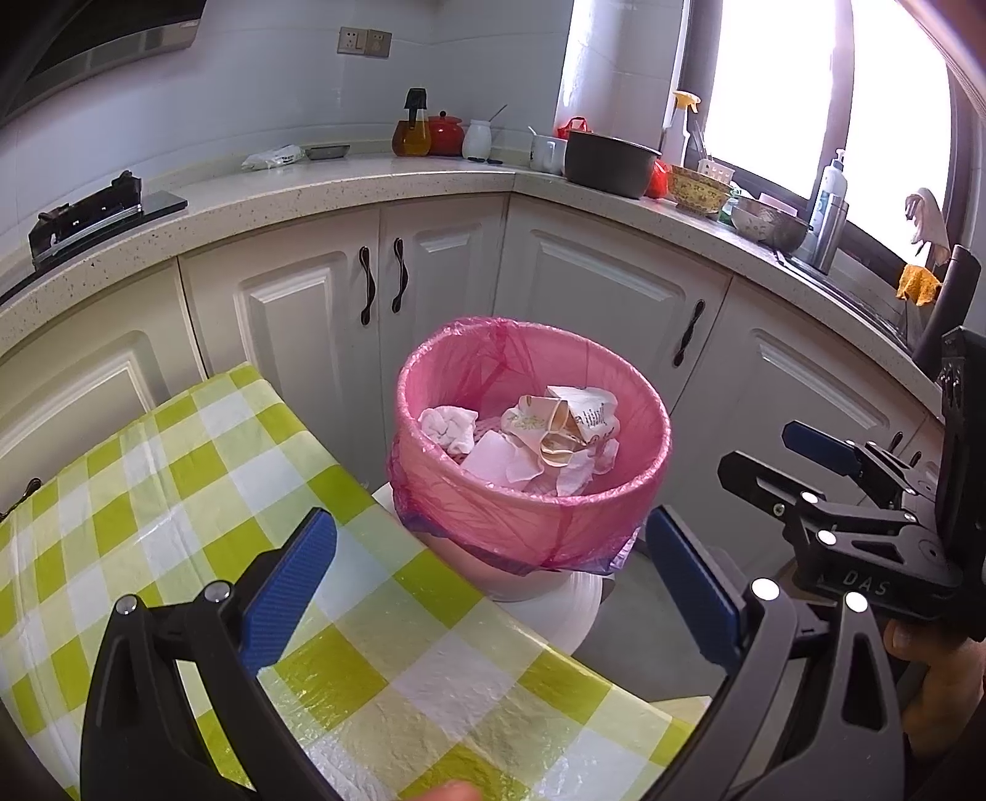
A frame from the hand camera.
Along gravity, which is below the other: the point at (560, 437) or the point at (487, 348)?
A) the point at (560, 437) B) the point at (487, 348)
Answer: A
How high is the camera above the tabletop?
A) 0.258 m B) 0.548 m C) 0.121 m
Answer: A
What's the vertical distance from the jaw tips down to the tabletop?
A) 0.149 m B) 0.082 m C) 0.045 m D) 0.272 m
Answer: A
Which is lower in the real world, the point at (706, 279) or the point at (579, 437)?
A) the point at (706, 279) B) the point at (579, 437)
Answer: B
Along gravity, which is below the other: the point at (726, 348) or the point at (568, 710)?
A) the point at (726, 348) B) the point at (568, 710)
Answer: B
